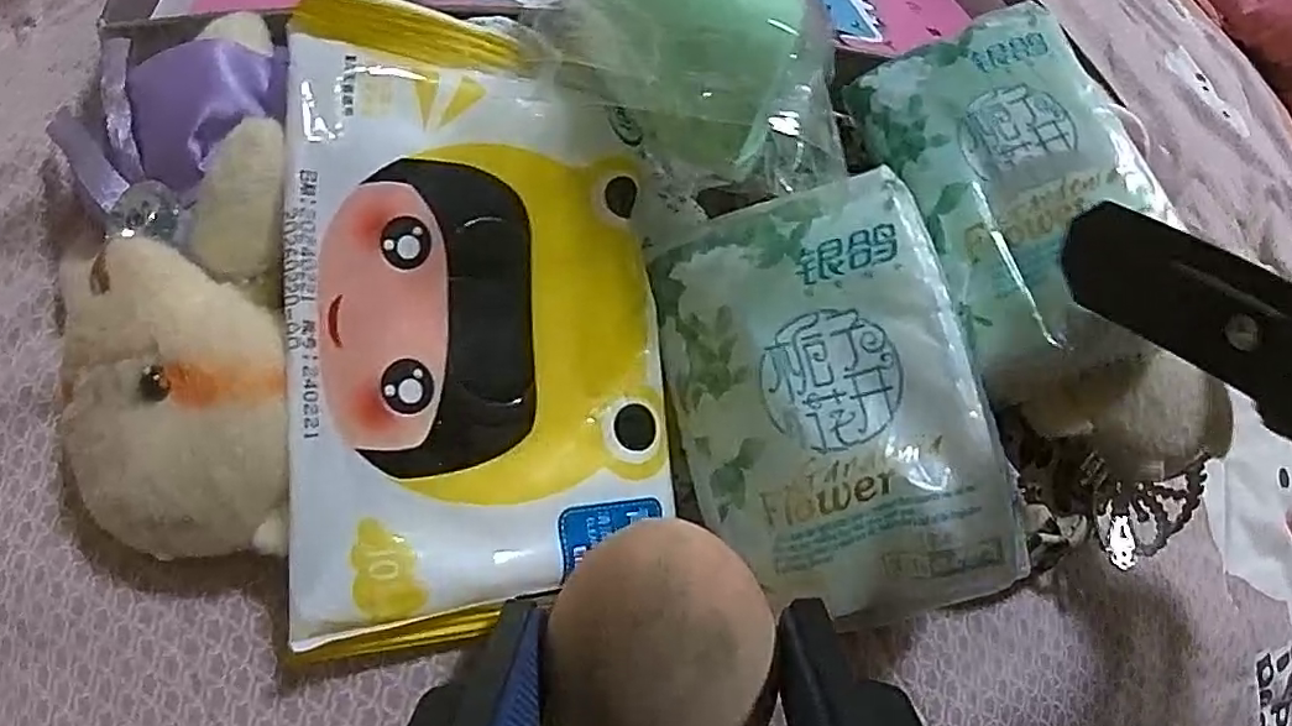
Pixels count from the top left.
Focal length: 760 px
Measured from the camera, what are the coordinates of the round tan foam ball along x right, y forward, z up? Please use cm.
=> (-0.1, 9.5, -3.0)
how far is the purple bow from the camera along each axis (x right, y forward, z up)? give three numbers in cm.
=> (-8.0, 10.3, 5.6)
